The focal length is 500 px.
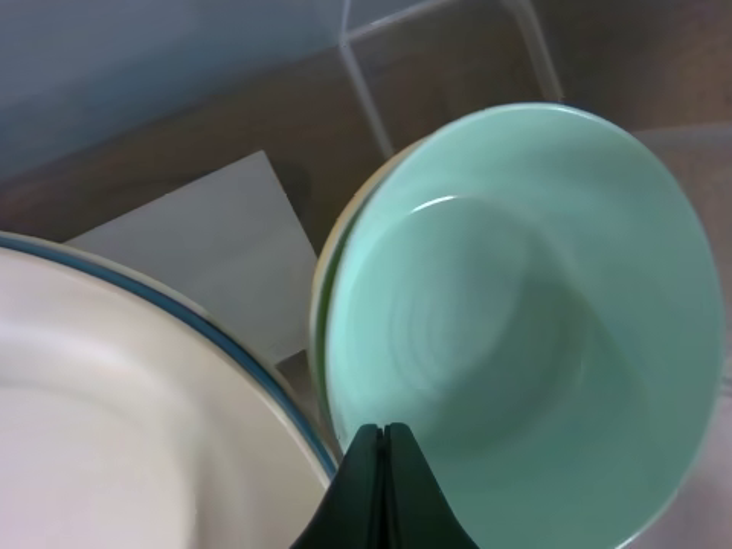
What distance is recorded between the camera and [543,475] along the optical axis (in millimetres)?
148

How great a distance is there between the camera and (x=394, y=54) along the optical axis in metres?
0.18

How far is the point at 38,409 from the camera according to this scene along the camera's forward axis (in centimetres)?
14.9

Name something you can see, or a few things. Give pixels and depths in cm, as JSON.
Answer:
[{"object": "mint green bowl", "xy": [540, 305], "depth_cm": 15.8}, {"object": "white label", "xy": [205, 244], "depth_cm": 17.4}]

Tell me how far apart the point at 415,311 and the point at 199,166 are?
0.291 ft

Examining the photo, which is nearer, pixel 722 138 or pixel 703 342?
pixel 703 342

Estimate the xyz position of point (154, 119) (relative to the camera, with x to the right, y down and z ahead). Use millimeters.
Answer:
(-70, -52, 167)

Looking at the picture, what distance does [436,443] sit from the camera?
0.15 metres

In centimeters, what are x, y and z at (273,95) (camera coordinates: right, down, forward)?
(-3.2, -6.2, 17.4)

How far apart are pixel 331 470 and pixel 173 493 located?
6.8 cm

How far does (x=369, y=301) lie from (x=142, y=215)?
0.272ft

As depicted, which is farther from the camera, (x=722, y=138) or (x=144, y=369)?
(x=722, y=138)

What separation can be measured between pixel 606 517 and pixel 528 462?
0.084 ft

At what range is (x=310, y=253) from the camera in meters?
0.18

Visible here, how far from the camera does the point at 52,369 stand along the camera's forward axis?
0.14 m

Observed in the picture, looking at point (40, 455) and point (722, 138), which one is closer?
point (40, 455)

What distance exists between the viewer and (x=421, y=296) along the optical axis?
0.15 meters

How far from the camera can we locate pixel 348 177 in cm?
18.3
